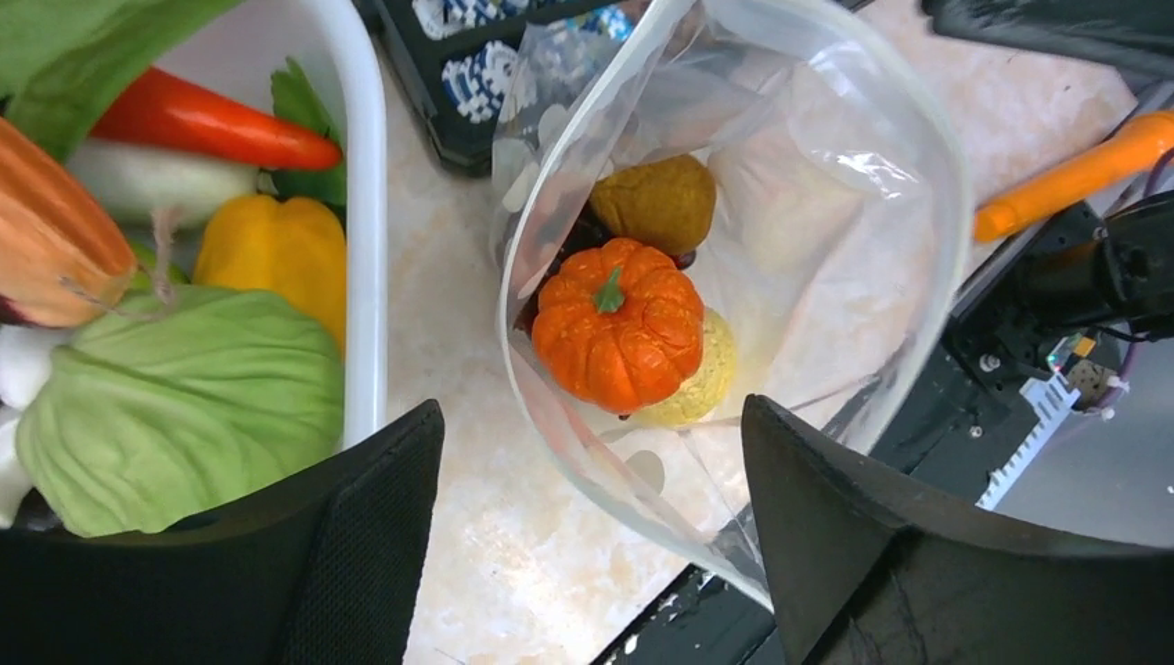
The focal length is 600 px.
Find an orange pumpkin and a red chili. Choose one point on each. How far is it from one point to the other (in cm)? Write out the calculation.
Orange pumpkin: at (622, 311), depth: about 26.3 cm
Red chili: at (169, 114), depth: about 24.9 cm
Gap across the image: about 20.8 cm
Depth gap = 26.3 - 24.9 = 1.4 cm
Total distance = sqrt(gap across the image^2 + depth gap^2) = sqrt(20.8^2 + 1.4^2) = 20.8 cm
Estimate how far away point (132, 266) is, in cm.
18.2
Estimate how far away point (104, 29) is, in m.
0.185
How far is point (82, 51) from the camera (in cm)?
18.7
